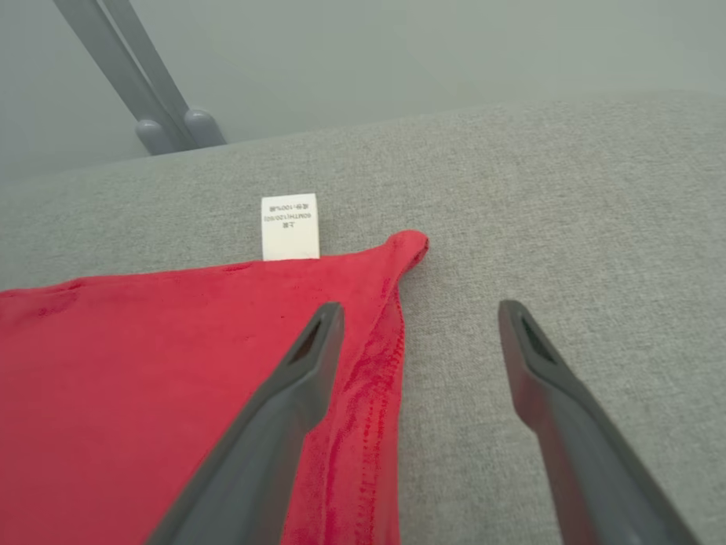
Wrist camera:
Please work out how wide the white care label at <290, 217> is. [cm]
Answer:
Roughly 2.6 cm
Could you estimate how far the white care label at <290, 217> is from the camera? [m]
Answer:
Roughly 0.184 m
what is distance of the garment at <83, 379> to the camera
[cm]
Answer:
Roughly 15.7 cm
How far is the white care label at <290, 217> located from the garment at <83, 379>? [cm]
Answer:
Roughly 11.0 cm
